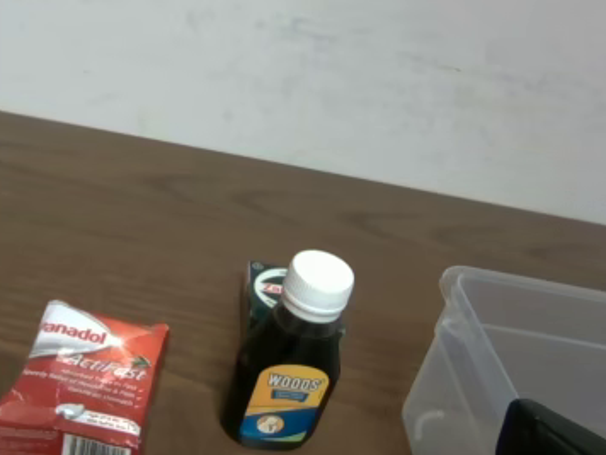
Which would the camera see as farther away: the spot at (x=123, y=86) or the white cap at (x=319, y=285)? Answer: the spot at (x=123, y=86)
Which would the camera see as farther away: the spot at (x=96, y=218) or the red box at (x=80, y=389)? Answer: the spot at (x=96, y=218)
Which would the camera see as farther away: the spot at (x=218, y=414) or the spot at (x=448, y=218)? Answer: the spot at (x=448, y=218)
Which would the camera see as farther away: the spot at (x=109, y=377) or the spot at (x=344, y=392)? Answer: the spot at (x=344, y=392)
For this image, determine the depth of the spot at (x=269, y=55). Answer: 21.8 inches
